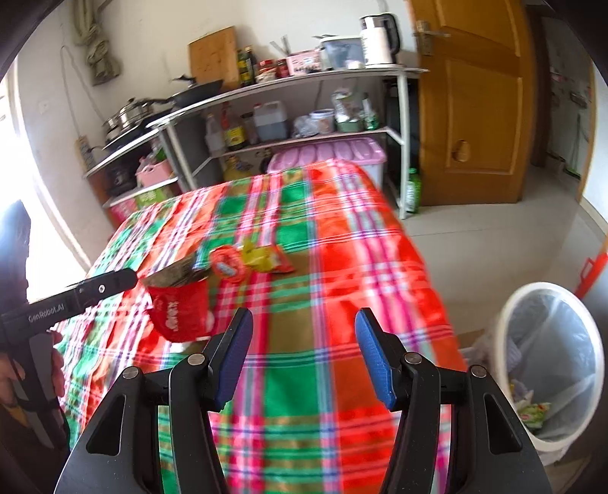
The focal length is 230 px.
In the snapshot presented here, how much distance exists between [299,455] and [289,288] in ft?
0.522

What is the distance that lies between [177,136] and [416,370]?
3.877ft

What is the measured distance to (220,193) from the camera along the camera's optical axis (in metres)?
0.429

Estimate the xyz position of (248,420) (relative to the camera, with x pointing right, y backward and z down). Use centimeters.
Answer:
(-4.2, -14.5, 12.8)

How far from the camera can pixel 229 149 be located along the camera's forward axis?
1173mm

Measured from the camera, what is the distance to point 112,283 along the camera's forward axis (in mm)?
141

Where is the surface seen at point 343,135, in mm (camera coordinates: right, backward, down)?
(211, -1077, -615)

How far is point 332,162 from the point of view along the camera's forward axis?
17.22 inches

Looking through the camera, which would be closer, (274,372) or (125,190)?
(274,372)

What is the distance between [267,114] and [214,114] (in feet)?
0.998

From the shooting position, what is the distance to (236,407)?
154 millimetres

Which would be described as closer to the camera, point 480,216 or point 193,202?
point 193,202

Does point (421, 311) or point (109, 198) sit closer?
point (421, 311)

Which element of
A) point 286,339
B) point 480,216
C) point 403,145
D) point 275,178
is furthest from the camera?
point 480,216

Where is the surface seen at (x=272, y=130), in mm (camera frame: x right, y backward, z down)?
(-158, -1100, -659)

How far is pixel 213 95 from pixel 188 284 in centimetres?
103.0

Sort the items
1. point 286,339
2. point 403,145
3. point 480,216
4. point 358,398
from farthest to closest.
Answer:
point 480,216 > point 403,145 > point 286,339 > point 358,398

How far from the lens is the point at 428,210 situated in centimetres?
111.8

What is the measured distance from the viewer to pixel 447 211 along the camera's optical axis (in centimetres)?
108.7

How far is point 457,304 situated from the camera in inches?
27.96

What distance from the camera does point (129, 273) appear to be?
6.29 inches

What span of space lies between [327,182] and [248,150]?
3.379 feet

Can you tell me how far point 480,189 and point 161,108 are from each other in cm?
191.0
